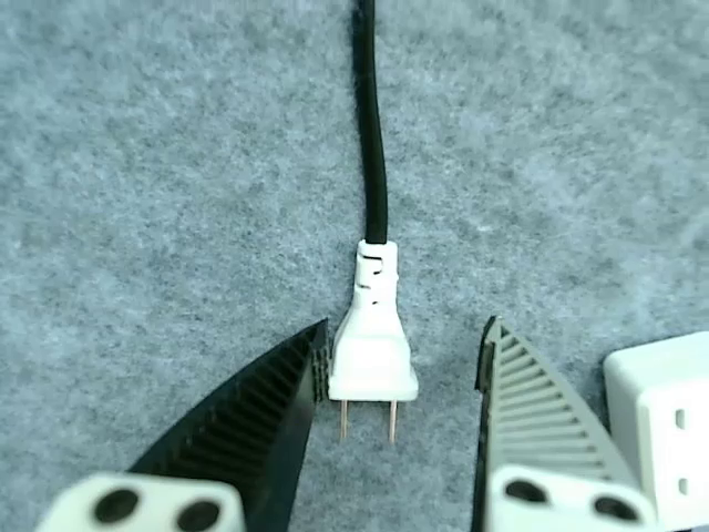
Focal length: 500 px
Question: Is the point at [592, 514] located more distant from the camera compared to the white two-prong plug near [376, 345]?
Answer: No

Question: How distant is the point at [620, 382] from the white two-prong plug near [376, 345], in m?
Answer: About 0.06 m.

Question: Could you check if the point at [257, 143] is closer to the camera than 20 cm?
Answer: Yes

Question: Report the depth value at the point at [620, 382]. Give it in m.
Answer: About 0.12 m from the camera.

